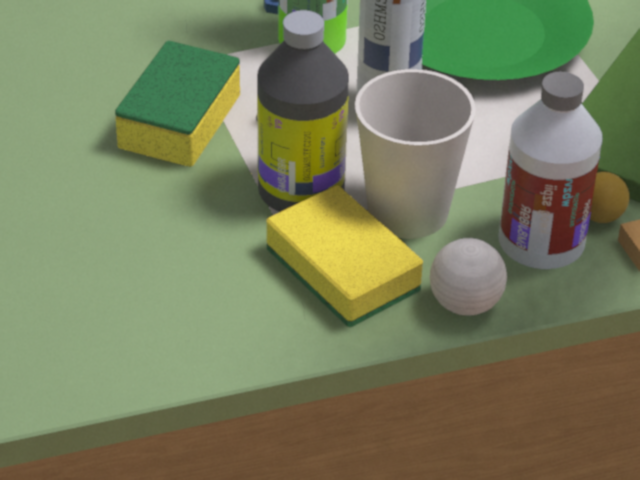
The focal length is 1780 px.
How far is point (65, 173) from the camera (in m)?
1.43
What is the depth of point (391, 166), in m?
1.32
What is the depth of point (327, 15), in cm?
152.2
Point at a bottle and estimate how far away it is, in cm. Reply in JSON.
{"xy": [550, 177], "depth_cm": 130.0}
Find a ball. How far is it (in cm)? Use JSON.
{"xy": [608, 198], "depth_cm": 137.4}
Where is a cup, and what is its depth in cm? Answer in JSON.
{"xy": [412, 170], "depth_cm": 132.3}
